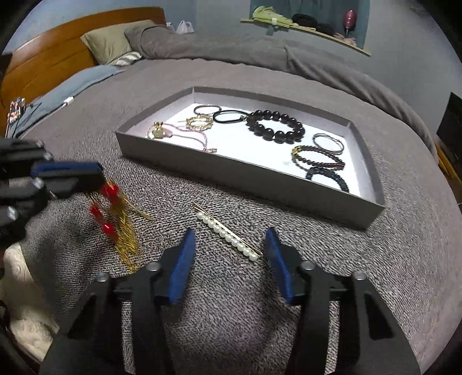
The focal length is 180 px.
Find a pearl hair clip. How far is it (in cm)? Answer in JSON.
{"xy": [247, 250], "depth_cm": 12.4}
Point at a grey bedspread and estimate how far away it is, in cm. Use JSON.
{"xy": [289, 56], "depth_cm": 54.8}
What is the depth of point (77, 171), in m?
0.08
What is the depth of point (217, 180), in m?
0.16
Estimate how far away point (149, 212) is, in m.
0.14
